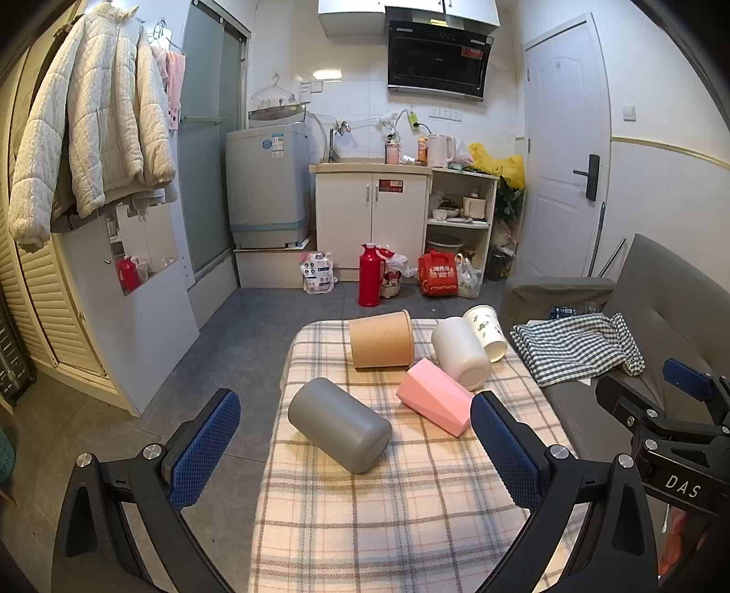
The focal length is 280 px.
Which side of the red thermos is the midpoint between the printed paper cup at (487, 332) and the red thermos, right or left? -> right
Suppose a sound pulse were emitted from the camera. Which would it hit sooner, the red thermos or the grey cup at (339, 425)? -> the grey cup
If you slide a card upward over the picture from the bottom, which of the printed paper cup at (487, 332) or the grey cup at (339, 425) disappears later? -> the printed paper cup
If both were the same real size, which would look bigger in the photo: the red thermos or the brown paper cup at (383, 338)? -> the brown paper cup
If a depth image from this camera shows near things brighter, would the grey cup at (339, 425) appear brighter than the brown paper cup at (383, 338)? -> yes
